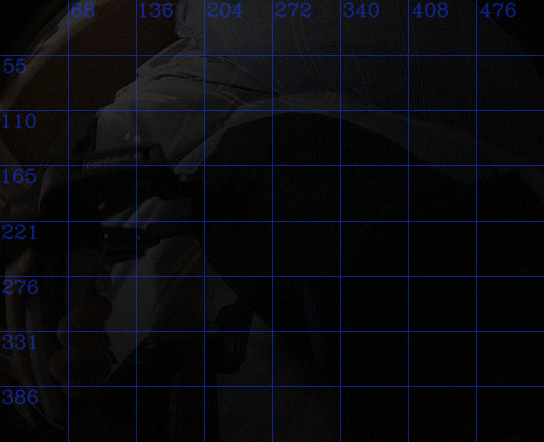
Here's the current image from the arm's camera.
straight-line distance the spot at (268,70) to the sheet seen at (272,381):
416 mm
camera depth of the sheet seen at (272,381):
110 mm
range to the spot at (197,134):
278 mm
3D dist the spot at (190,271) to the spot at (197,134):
217 mm
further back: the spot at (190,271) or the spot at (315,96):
The spot at (315,96)
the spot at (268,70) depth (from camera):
282 mm
